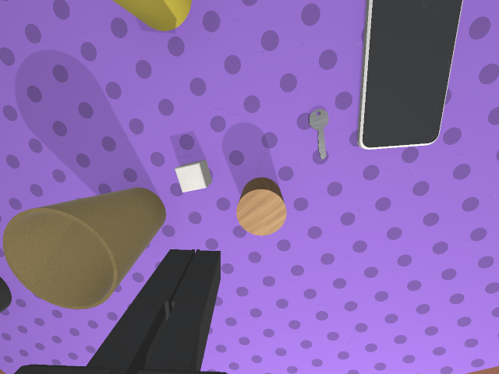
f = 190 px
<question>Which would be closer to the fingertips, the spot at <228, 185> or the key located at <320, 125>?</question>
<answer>the spot at <228, 185></answer>
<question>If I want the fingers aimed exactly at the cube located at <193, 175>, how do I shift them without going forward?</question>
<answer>left by 3.0 centimetres, up by 2.7 centimetres</answer>
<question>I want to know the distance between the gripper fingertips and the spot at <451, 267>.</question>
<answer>30.9 centimetres</answer>
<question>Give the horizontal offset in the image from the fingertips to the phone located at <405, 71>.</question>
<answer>right by 16.9 centimetres</answer>
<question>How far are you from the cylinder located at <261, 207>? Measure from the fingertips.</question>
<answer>8.4 centimetres</answer>
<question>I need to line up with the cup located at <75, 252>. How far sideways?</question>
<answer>left by 14.3 centimetres</answer>
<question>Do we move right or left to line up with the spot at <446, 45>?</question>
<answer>right</answer>
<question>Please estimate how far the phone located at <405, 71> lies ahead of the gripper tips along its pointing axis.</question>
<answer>10.8 centimetres</answer>
